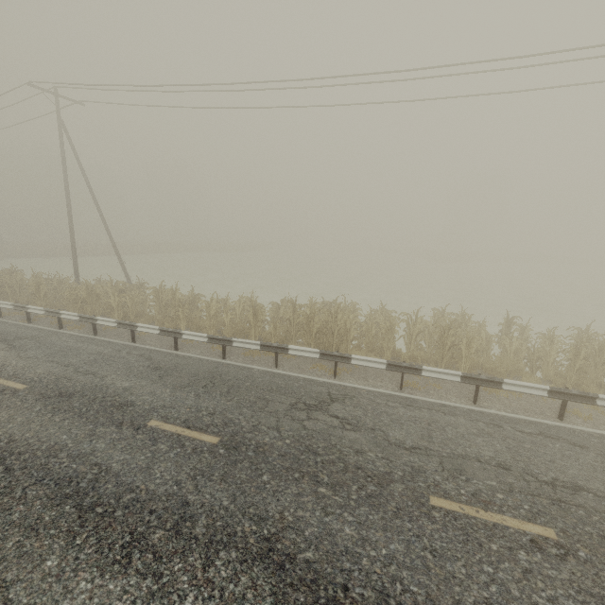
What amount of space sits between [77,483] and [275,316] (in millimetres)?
9496

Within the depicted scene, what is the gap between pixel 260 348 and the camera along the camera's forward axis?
9906 millimetres

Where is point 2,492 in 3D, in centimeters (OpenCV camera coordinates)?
(-492, 312, 496)

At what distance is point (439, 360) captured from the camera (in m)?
10.5

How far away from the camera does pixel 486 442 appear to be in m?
6.60

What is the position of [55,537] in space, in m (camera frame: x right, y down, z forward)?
(-3.52, 3.35, 4.31)

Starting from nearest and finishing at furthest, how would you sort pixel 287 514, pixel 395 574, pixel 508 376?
1. pixel 395 574
2. pixel 287 514
3. pixel 508 376

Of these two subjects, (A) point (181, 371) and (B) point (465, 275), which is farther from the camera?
(B) point (465, 275)

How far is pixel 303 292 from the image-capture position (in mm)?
26156

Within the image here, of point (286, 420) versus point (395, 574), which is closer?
point (395, 574)

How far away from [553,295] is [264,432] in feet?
111

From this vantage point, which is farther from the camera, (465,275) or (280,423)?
(465,275)

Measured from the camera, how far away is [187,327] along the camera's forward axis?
1389 cm

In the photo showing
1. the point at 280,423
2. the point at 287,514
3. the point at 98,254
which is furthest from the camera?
the point at 98,254

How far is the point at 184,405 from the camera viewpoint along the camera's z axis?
7.49 metres

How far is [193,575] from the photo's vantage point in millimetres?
3902

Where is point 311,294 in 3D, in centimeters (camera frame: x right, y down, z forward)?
(76, -68, 2550)

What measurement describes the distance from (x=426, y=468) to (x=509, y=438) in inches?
99.6

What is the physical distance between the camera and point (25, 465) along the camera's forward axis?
5.50 metres
